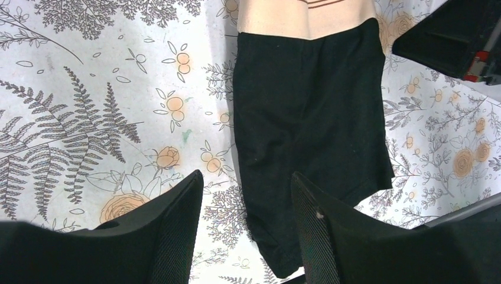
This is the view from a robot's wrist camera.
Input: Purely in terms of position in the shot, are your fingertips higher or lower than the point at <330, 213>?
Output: Higher.
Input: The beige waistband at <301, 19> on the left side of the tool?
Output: Nope.
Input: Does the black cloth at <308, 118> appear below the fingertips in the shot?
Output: Nope.
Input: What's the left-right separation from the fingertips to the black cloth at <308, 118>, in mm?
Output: Right by 53 mm.
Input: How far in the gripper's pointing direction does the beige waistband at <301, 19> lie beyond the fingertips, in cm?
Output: Roughly 11.7 cm.
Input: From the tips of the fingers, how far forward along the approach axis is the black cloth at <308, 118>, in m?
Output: Roughly 0.084 m.
